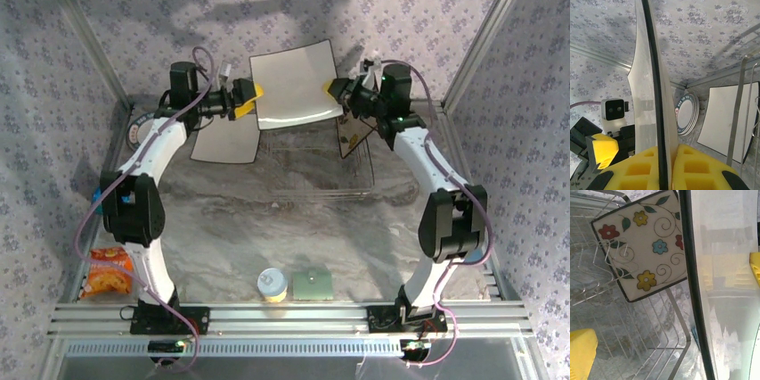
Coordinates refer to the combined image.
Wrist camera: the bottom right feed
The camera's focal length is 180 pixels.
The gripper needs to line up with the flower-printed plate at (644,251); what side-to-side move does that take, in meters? Left by 0.10 m
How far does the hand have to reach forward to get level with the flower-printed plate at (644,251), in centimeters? 33 cm
